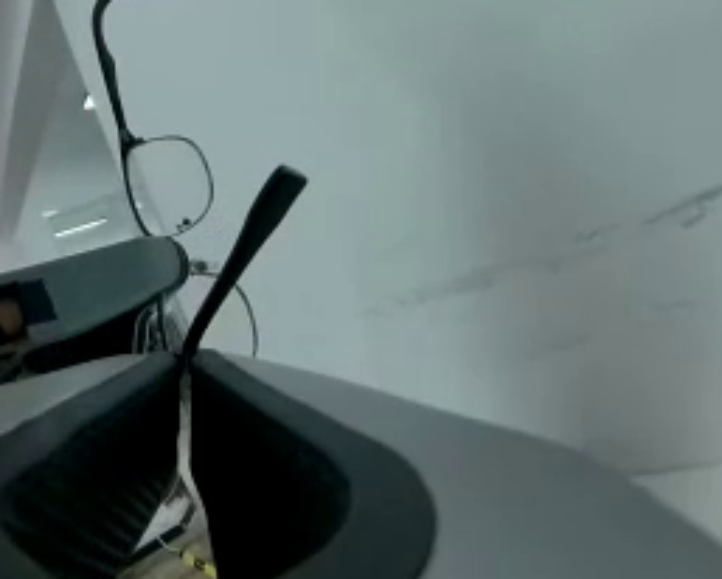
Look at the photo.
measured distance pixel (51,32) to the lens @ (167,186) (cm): 87.9
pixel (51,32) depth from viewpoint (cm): 97.8
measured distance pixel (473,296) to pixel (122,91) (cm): 84.4
